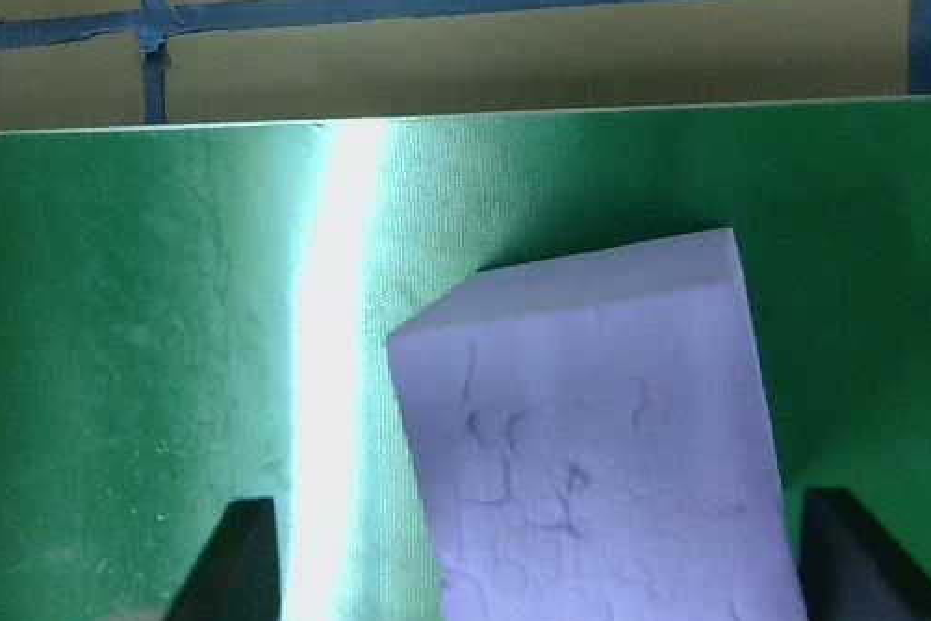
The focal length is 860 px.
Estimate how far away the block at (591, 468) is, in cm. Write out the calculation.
True span ~ 5.9 cm
Opposite edges: (422, 500), (772, 435)
Span in the image = sqrt((772 - 422)**2 + (500 - 435)**2) = 356 px
Distance = focal length * true span / span in the image = 860 * 5.9 / 356 = 14.3 cm
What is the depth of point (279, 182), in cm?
21.4
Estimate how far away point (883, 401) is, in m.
0.181
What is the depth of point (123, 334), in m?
0.228
